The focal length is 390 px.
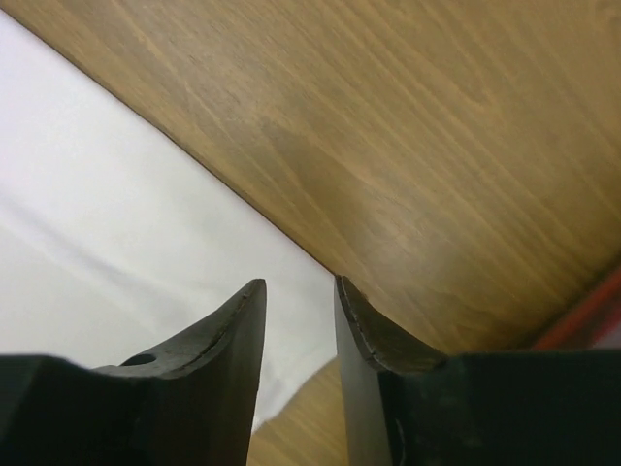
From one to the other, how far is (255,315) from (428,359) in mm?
61

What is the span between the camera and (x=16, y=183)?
22.9cm

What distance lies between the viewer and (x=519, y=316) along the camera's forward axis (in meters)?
0.236

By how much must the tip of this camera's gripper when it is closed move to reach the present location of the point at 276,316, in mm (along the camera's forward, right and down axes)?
(90, -17, 31)

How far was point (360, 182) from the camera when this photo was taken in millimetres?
225

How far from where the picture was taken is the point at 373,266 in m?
0.233

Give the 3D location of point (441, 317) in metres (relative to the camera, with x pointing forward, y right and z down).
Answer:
(0.237, 0.080, 0.051)

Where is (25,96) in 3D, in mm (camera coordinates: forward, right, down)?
(220, -167, -81)

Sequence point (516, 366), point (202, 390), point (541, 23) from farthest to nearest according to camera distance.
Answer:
point (541, 23), point (202, 390), point (516, 366)

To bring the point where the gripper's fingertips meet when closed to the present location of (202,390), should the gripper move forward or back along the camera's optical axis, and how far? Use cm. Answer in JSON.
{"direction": "back", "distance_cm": 8.6}

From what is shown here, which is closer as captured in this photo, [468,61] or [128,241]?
[468,61]

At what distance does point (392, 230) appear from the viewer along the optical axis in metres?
0.229

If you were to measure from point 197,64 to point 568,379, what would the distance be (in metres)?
0.231

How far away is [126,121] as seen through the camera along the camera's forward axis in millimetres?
222

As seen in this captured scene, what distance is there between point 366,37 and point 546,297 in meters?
0.188

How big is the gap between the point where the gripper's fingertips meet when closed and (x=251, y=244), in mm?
90

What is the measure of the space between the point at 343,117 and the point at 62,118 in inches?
6.47

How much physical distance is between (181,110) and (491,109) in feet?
0.581

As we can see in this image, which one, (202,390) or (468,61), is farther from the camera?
(468,61)

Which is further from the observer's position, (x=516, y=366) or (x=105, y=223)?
(x=105, y=223)

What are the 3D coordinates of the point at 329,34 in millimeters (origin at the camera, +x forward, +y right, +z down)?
(212, 9, -112)

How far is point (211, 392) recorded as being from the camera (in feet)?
0.225

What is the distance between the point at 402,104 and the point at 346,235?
0.267 feet

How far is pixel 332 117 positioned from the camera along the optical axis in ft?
0.719

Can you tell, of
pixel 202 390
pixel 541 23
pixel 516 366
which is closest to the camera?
pixel 516 366

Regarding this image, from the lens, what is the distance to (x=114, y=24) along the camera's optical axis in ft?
0.699

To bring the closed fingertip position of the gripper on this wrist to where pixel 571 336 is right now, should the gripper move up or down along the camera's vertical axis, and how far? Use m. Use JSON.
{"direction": "down", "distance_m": 0.035}
